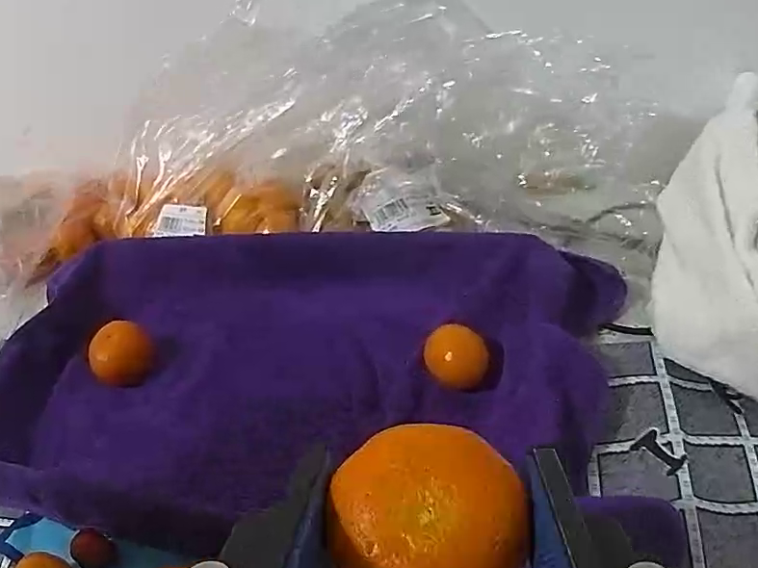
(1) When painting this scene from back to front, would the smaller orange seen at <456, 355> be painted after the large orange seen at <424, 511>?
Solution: no
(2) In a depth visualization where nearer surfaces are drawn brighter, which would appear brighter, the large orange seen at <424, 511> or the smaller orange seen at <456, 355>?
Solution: the large orange
